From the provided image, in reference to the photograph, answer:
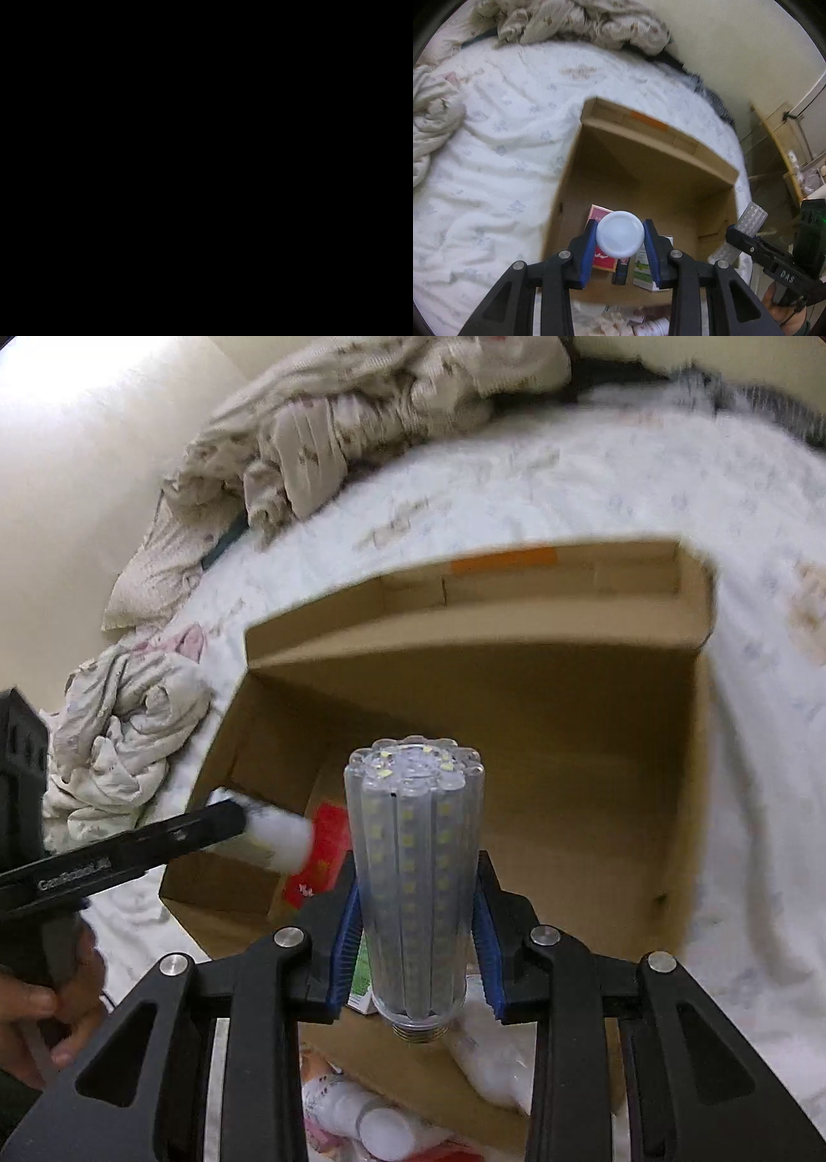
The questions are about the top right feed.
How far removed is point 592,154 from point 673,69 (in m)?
0.80

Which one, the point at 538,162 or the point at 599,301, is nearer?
the point at 599,301

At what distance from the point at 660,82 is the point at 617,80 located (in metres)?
0.24

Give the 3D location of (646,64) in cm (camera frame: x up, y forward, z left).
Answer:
(62.4, 66.9, -13.7)

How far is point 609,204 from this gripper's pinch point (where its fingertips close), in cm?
12.3

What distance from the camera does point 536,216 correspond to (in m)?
0.20

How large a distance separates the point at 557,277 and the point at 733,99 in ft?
3.70

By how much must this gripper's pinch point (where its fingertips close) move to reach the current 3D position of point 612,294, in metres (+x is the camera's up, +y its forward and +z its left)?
(-0.090, 0.014, 0.008)

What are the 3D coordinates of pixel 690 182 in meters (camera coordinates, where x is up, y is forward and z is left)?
(-0.001, 0.255, -0.119)

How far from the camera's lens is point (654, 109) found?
0.44m

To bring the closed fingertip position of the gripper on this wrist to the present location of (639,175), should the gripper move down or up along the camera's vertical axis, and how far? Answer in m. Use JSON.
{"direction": "up", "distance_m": 0.045}

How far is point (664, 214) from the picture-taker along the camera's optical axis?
280 millimetres

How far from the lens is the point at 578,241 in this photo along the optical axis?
0.09 metres

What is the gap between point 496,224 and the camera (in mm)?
168

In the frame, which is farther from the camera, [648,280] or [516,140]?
[516,140]

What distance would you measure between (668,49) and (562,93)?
2.533 ft

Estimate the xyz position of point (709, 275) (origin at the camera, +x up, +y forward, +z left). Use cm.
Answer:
(-4.8, 6.2, -4.6)

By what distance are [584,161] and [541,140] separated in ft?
0.31

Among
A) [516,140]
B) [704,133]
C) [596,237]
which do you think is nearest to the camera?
[596,237]

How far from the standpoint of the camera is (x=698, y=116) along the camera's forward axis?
56.5cm

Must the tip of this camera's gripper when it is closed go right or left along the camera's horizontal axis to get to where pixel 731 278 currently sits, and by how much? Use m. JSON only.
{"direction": "right", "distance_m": 0.054}

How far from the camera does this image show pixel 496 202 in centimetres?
18.1

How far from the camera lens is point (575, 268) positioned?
0.07 meters

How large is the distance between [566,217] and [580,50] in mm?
724

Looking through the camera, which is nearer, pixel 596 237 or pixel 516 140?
pixel 596 237

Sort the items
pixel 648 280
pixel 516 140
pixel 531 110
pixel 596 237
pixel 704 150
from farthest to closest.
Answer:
pixel 704 150
pixel 531 110
pixel 516 140
pixel 648 280
pixel 596 237

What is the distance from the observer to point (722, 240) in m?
0.23
